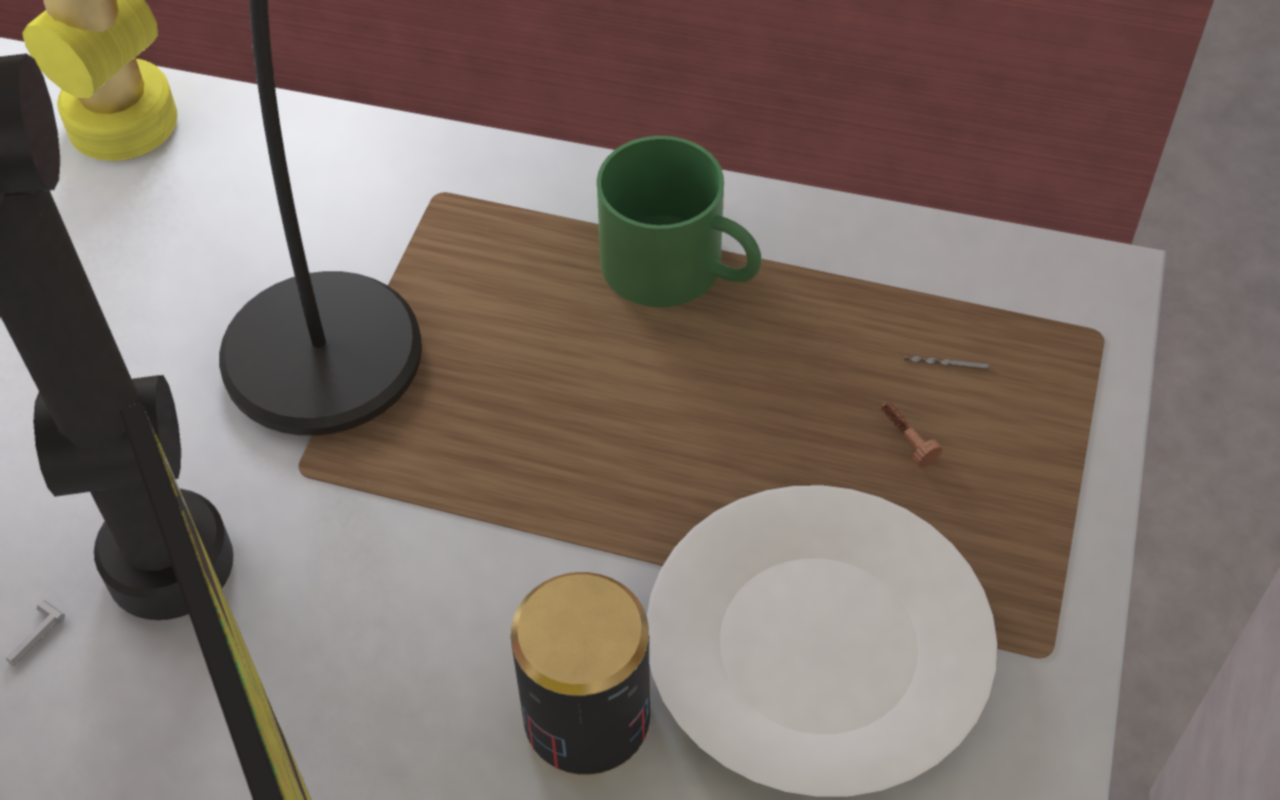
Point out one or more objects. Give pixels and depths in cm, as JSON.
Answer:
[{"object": "can", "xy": [583, 672], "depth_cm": 86.7}, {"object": "plate", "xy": [821, 641], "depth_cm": 99.3}]

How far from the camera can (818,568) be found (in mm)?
1023

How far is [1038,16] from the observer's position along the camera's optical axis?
4.404 ft

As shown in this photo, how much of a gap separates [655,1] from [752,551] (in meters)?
0.603

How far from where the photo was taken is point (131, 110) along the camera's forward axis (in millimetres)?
1229

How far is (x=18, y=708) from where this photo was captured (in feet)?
3.213

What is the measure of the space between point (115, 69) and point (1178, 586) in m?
1.392

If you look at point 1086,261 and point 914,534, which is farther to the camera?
point 1086,261

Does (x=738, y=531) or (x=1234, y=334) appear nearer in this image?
(x=738, y=531)

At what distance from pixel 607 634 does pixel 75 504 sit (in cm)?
39.5

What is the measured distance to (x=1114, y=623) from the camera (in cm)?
100.4

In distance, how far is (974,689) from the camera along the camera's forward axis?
37.76 inches

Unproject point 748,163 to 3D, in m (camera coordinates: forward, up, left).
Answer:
(1.562, 0.223, -0.102)

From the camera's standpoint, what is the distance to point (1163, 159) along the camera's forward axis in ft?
7.981

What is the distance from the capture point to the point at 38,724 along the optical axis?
973 millimetres

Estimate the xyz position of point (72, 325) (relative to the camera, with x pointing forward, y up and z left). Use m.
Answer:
(0.815, 0.037, 0.279)

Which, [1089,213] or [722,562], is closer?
[722,562]

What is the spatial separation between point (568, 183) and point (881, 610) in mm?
415
